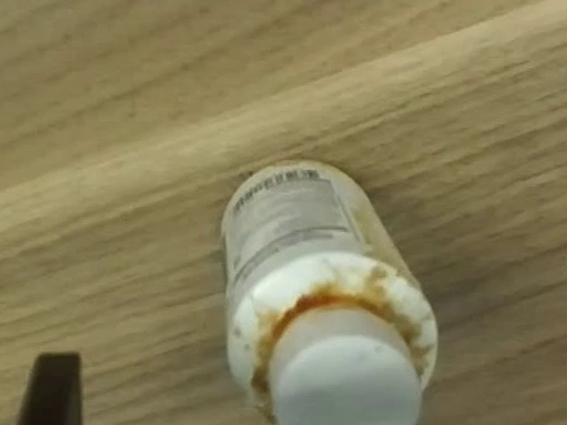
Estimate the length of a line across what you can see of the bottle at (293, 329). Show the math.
Actual size ≈ 4.0 cm
Opposite edges: (230, 368), (404, 264)
Size in pixels = sqrt((404 - 230)^2 + (368 - 264)^2) = 203 px
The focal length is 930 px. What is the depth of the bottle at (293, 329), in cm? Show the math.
Distance = focal length * actual size / size in pixels = 930 * 4.0 / 203 = 18.3 cm
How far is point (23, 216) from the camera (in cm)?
25.8
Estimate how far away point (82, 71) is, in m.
0.243
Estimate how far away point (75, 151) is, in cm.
25.0
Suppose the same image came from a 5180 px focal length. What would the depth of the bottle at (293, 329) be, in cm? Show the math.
Distance = focal length * actual size / size in pixels = 5180 * 4.0 / 203 = 102.1 cm
